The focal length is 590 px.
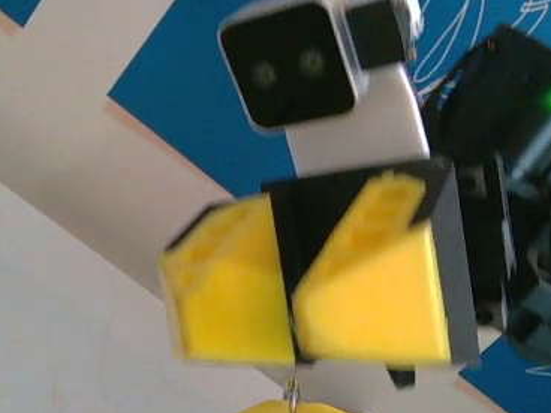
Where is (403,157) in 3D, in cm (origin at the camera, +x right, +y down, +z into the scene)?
(4.5, -1.7, 20.6)

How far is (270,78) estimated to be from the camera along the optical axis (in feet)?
0.659

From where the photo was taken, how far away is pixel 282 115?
0.676 ft

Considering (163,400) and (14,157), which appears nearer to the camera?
(163,400)

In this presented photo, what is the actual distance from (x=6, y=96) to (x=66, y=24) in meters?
0.110

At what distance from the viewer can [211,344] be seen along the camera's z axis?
0.153m

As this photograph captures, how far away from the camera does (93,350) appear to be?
0.527 metres

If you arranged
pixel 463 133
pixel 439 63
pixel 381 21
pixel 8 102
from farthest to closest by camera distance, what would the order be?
1. pixel 8 102
2. pixel 439 63
3. pixel 463 133
4. pixel 381 21

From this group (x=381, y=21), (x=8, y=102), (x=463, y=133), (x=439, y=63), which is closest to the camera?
(x=381, y=21)

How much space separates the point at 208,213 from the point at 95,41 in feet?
1.655

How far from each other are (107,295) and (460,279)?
1.656ft

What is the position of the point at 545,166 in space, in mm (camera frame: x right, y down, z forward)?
(118, -17, 255)

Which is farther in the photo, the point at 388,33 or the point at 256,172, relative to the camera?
the point at 256,172

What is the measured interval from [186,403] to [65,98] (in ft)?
1.173

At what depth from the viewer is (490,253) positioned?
194 mm

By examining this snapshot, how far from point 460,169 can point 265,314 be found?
81 millimetres

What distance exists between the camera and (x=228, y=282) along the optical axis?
0.538 ft

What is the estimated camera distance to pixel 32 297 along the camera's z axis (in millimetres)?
530

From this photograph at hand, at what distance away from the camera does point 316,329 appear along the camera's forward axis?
0.130 m

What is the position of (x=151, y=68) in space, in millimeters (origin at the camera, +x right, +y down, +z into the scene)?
(-134, -150, 643)

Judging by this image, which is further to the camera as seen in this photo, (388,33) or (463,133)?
(463,133)

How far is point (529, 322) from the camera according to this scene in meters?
0.270

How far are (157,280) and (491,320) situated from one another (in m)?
0.573
